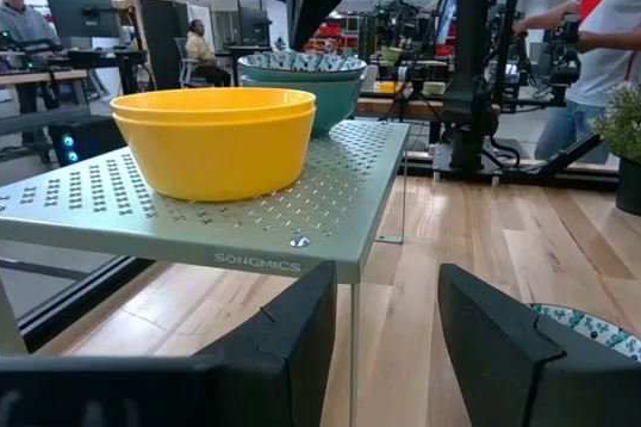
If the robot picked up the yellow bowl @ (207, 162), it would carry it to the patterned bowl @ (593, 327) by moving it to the right in the frame.
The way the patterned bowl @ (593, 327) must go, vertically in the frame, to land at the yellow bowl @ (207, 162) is up.
